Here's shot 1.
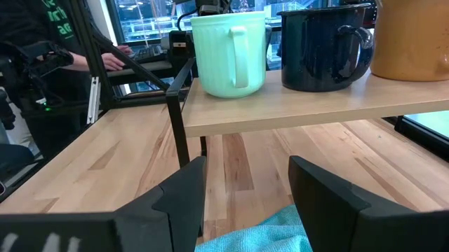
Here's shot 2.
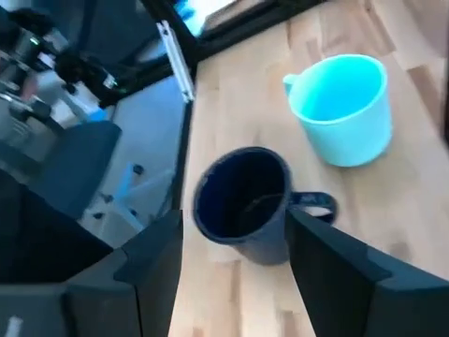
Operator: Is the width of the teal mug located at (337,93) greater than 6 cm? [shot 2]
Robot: Yes
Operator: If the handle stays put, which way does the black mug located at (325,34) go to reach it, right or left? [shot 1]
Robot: Left
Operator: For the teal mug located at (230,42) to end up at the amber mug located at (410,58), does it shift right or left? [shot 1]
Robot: Right
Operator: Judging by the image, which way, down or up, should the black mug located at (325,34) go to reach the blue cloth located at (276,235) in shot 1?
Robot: Down
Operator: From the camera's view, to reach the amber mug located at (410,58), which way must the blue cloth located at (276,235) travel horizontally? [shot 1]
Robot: Right
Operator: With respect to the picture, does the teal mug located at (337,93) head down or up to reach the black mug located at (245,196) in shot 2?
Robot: Down
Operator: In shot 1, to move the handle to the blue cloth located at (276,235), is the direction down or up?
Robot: Down
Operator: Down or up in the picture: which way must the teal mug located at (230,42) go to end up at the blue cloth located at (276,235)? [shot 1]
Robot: Down
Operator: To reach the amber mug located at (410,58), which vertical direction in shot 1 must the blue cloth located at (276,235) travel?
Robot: Up
